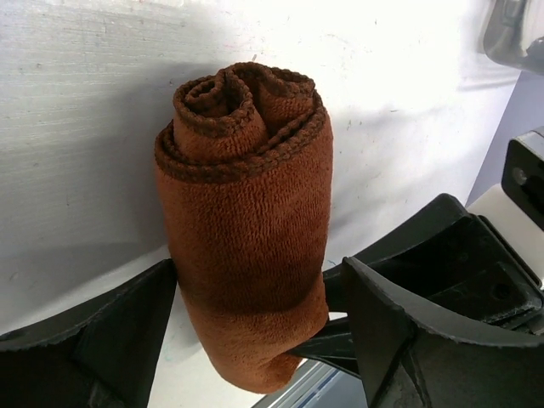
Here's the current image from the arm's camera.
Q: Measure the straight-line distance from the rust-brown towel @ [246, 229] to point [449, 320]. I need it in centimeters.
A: approximately 6.5 cm
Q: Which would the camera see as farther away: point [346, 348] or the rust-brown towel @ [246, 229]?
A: point [346, 348]
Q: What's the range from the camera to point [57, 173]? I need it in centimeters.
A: approximately 11.6 cm
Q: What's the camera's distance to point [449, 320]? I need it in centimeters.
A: approximately 7.9 cm
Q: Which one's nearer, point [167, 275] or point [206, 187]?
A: point [206, 187]
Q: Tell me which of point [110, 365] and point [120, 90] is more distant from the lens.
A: point [120, 90]
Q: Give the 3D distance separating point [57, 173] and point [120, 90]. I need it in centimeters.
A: approximately 3.7 cm
